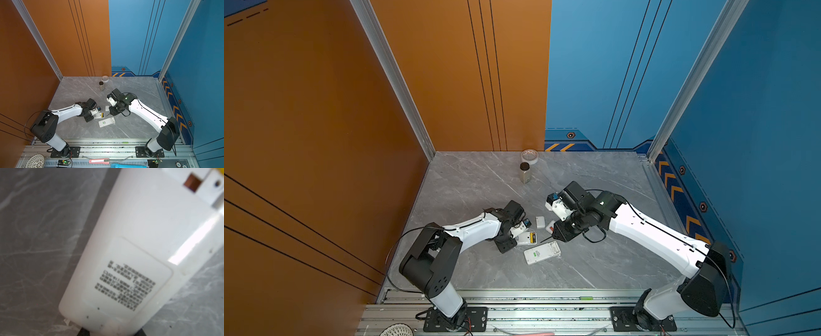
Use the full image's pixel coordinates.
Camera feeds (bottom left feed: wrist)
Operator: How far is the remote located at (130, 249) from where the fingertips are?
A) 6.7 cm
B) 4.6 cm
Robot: A
